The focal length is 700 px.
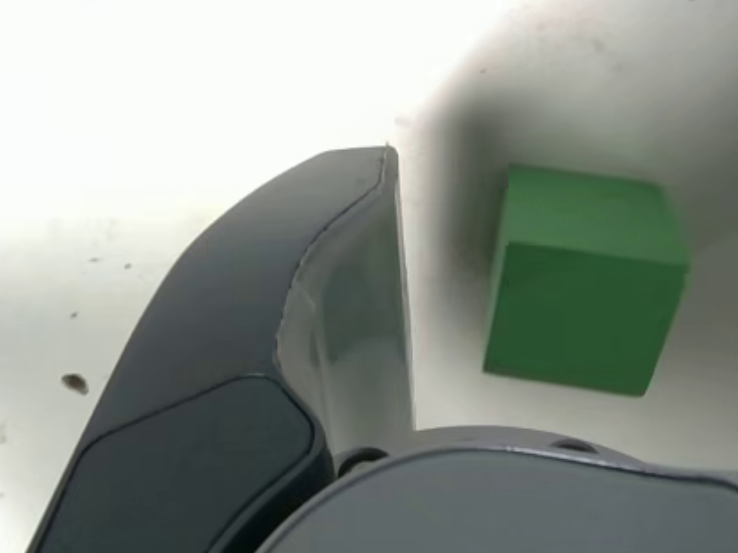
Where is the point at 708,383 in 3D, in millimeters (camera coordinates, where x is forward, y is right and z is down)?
(213, 104, 33)

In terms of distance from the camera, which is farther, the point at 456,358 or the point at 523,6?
the point at 456,358

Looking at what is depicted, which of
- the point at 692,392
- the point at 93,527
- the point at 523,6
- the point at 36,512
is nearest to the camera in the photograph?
the point at 93,527

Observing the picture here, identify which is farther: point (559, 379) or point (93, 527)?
point (559, 379)

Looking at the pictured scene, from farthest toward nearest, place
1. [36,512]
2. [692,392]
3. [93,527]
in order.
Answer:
1. [36,512]
2. [692,392]
3. [93,527]

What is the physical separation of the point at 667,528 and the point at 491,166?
0.453ft

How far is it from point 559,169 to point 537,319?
0.144 ft

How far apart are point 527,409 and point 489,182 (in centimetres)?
8.6

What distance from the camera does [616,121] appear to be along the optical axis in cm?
17.1

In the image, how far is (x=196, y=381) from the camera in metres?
0.078

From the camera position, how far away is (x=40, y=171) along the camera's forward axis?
0.211 metres

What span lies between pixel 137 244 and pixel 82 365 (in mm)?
64

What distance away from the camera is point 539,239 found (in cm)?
15.4

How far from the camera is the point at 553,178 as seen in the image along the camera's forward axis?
0.178 m

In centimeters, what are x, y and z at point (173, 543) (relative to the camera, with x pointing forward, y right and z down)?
(6.4, -1.7, 2.3)

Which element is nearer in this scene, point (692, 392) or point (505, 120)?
point (505, 120)

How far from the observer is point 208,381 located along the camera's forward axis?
7.7cm

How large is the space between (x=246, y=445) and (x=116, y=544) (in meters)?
0.014

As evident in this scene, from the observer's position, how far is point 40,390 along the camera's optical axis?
0.269 m

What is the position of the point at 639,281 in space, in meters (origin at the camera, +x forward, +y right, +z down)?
(0.153, 0.060, 0.001)

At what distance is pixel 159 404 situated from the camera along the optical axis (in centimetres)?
7.6

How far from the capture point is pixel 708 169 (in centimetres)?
17.3
